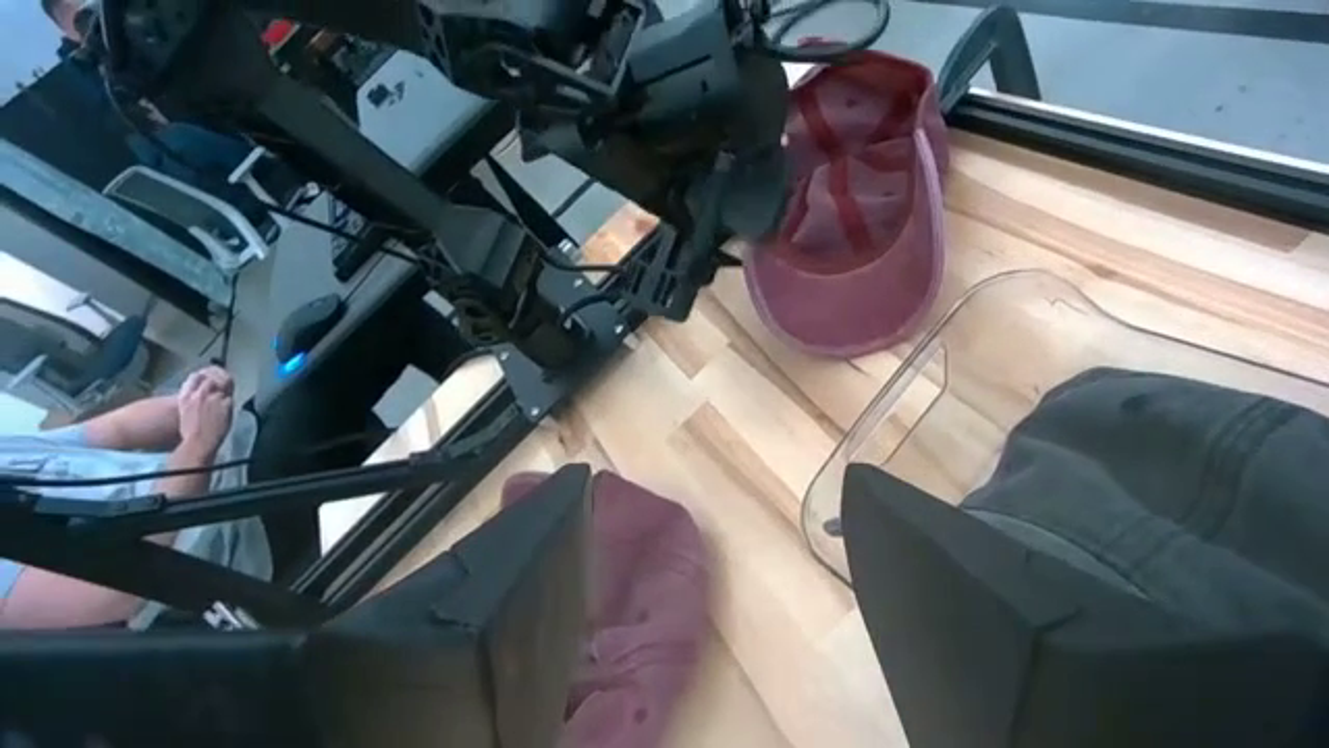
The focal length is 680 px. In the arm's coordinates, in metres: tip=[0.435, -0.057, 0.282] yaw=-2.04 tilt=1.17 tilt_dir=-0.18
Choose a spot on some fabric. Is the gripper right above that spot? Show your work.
Fabric: at (1155, 485)
Spot straight below the gripper: below the image
Gap right in the image ≈ 0.076 m
Gap up in the image ≈ 0.069 m
Image right, in the arm's axes = (cos(yaw), sin(yaw)) = (cos(-2.04), sin(-2.04)) = (-0.452, -0.892)
Image up, in the arm's axes = (-sin(yaw), cos(yaw)) = (0.892, -0.452)
Move = gap right × image right + gap up × image up = 0.076 × (-0.452, -0.892) + 0.069 × (0.892, -0.452) = (0.027, -0.099) m
Goal = tip + move = (0.435, -0.057) + (0.027, -0.099) = (0.462, -0.156) m
Length of the move = √(0.027² + (-0.099)²) = 0.103 m
Lined up (within 0.02 m)? 0.103 ≥ 0.02, so no
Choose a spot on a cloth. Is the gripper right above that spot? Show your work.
Cloth: at (648, 553)
Spot straight below the gripper: below the image
Gap right in the image ≈ -0.193 m
Gap up in the image ≈ 0.150 m
Image right, in the arm's axes = (cos(yaw), sin(yaw)) = (cos(-2.04), sin(-2.04)) = (-0.452, -0.892)
Image up, in the arm's axes = (-sin(yaw), cos(yaw)) = (0.892, -0.452)
Move = gap right × image right + gap up × image up = -0.193 × (-0.452, -0.892) + 0.150 × (0.892, -0.452) = (0.221, 0.104) m
Goal = tip + move = (0.435, -0.057) + (0.221, 0.104) = (0.656, 0.047) m
Length of the move = √(0.221² + 0.104²) = 0.244 m
Lined up (within 0.02 m)? 0.244 ≥ 0.02, so no
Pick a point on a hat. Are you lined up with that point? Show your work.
Hat: at (842, 273)
Spot straight below the gripper: below the image
Gap right in the image ≈ -0.026 m
Gap up in the image ≈ 0.340 m
Image right, in the arm's axes = (cos(yaw), sin(yaw)) = (cos(-2.04), sin(-2.04)) = (-0.452, -0.892)
Image up, in the arm's axes = (-sin(yaw), cos(yaw)) = (0.892, -0.452)
Move = gap right × image right + gap up × image up = -0.026 × (-0.452, -0.892) + 0.340 × (0.892, -0.452) = (0.315, -0.130) m
Goal = tip + move = (0.435, -0.057) + (0.315, -0.130) = (0.750, -0.187) m
Length of the move = √(0.315² + (-0.130)²) = 0.341 m
Lined up (within 0.02 m)? 0.341 ≥ 0.02, so no
